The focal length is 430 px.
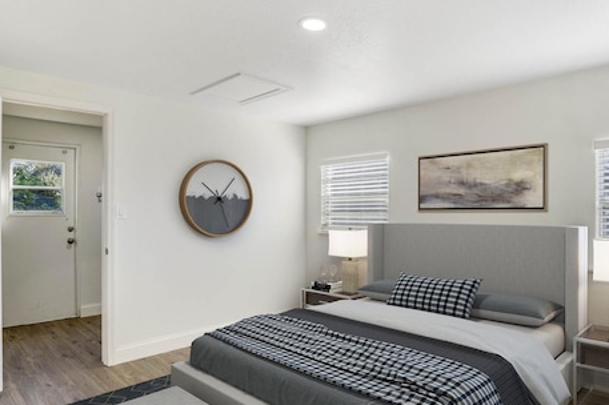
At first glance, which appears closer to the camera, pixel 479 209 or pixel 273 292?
pixel 479 209

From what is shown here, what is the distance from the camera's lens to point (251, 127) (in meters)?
4.94

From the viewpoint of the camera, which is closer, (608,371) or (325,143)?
(608,371)

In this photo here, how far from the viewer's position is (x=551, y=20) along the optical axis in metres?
2.37

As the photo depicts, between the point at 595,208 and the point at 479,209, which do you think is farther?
the point at 479,209

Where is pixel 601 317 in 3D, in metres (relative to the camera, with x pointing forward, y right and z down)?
(2.98, 2.23, 0.86)

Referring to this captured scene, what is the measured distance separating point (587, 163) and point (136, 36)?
10.7 ft

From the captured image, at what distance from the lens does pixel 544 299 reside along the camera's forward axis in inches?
122

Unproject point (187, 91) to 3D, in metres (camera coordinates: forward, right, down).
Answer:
(4.03, -1.03, -0.98)

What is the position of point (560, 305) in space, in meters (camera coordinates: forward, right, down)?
(3.02, 1.92, 0.77)

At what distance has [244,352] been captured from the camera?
8.16 feet

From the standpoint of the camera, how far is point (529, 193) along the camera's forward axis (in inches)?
134

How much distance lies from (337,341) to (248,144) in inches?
115

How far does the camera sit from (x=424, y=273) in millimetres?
3912

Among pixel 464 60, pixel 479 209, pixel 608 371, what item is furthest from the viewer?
pixel 479 209

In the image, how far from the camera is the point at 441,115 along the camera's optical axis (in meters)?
4.03

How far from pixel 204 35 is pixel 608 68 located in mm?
2824

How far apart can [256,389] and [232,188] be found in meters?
2.80

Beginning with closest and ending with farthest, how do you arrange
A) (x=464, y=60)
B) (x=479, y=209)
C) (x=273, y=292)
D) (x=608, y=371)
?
1. (x=608, y=371)
2. (x=464, y=60)
3. (x=479, y=209)
4. (x=273, y=292)

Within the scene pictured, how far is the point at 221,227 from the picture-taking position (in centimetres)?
463

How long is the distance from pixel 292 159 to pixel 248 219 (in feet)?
3.22

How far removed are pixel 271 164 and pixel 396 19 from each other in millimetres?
2863

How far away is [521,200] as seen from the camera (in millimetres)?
3438
